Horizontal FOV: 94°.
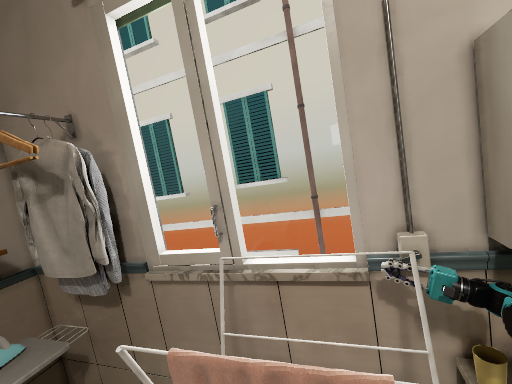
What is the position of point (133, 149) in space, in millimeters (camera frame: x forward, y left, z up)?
(1107, 562, 195)

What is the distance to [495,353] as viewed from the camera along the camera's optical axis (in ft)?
2.284

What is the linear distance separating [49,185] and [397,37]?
1473mm

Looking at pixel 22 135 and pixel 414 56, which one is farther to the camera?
pixel 22 135

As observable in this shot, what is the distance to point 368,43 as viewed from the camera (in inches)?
29.50

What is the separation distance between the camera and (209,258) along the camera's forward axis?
3.488 feet

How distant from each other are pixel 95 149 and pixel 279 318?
3.850 ft

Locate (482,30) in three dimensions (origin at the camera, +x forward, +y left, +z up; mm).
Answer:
(658, -618, 441)

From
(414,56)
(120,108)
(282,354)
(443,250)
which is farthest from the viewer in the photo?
(120,108)

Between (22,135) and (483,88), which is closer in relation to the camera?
(483,88)

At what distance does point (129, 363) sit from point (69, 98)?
1.274 m

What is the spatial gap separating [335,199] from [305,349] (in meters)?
3.301

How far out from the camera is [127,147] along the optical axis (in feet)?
3.662

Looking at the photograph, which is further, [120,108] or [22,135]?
[22,135]

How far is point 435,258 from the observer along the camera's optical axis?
29.78 inches

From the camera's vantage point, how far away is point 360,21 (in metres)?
0.747

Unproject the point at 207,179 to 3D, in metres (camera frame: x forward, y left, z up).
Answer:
(1.003, 0.202, 0.052)

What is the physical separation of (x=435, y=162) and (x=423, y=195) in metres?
0.106

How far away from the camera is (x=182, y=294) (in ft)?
3.779

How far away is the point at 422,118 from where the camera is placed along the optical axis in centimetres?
73.4

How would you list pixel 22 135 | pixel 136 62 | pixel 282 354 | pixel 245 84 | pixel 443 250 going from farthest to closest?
pixel 136 62 → pixel 245 84 → pixel 22 135 → pixel 282 354 → pixel 443 250

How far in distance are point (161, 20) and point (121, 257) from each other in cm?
501.8

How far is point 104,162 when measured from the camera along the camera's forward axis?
3.905 feet
